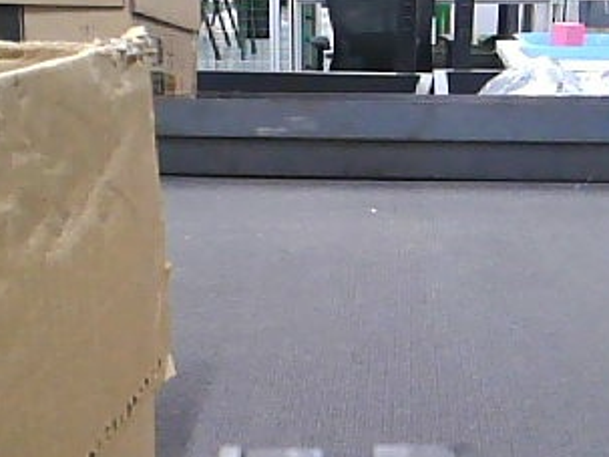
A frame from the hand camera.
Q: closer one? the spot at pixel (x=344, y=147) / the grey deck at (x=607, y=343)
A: the grey deck at (x=607, y=343)
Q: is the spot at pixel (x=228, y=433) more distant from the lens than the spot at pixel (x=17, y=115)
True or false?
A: true
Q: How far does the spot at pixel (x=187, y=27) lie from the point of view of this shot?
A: 44.3 inches
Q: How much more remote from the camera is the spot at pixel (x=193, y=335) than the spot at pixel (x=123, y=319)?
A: 9.5 inches
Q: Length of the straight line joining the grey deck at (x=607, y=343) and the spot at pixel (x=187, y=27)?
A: 27.0 inches
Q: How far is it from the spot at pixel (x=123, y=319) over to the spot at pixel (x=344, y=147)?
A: 26.8 inches
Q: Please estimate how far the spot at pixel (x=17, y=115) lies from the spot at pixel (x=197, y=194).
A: 27.2 inches
